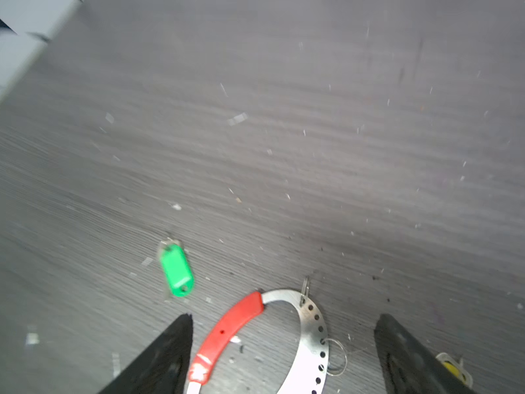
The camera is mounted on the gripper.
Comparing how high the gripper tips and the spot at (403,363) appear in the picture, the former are higher.
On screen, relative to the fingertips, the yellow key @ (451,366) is lower.
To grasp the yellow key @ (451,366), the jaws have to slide right.
